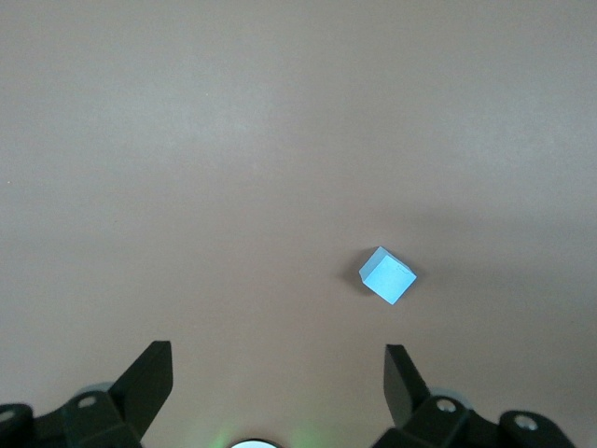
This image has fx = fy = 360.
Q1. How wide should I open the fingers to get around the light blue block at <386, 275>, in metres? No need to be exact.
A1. 0.08 metres

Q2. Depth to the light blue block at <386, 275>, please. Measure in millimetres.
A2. 567 millimetres

